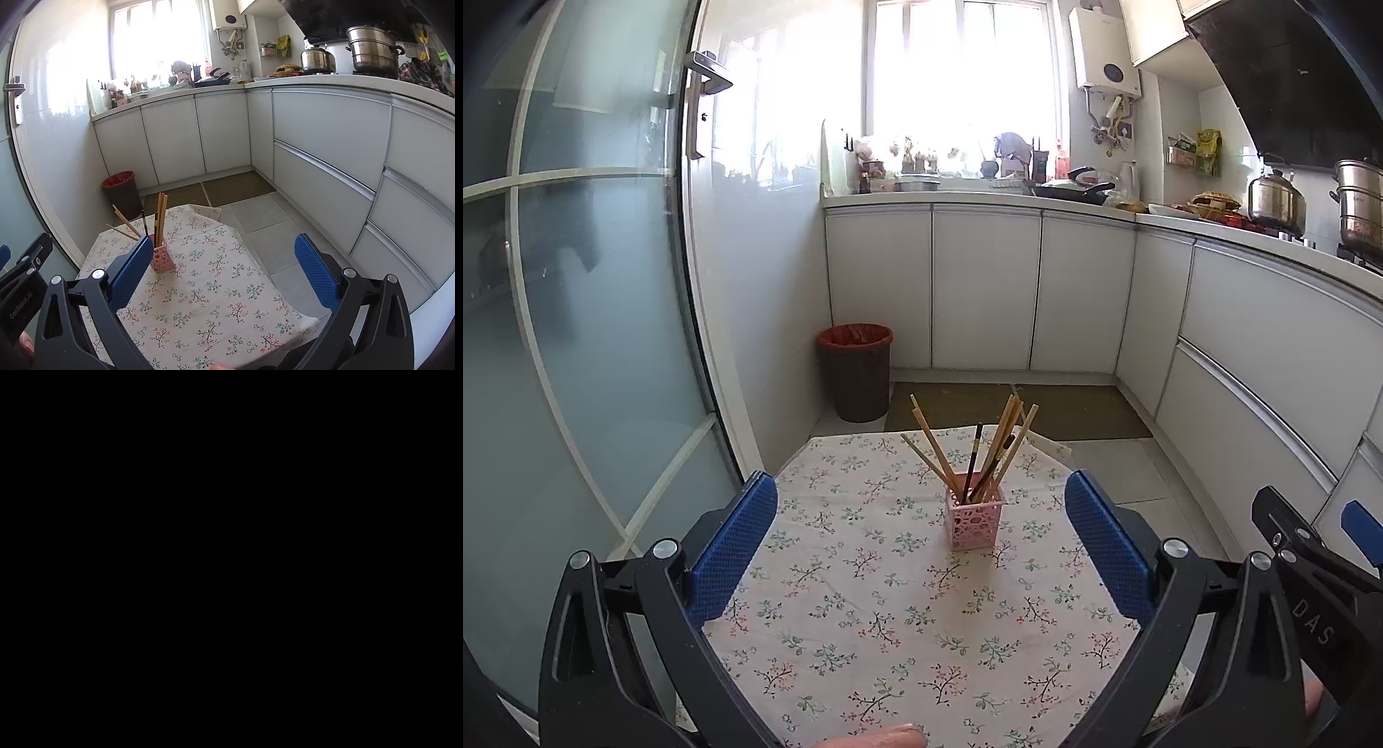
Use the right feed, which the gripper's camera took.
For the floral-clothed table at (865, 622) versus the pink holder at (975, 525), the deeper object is the pink holder.
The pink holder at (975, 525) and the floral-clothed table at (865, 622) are 21 cm apart.
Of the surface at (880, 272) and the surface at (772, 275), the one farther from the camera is the surface at (880, 272).
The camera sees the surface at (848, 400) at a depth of 123 cm.
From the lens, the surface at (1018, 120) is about 150 cm away.
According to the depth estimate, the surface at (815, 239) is 115 cm from the camera.
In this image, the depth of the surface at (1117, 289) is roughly 124 cm.
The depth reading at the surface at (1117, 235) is 115 cm.
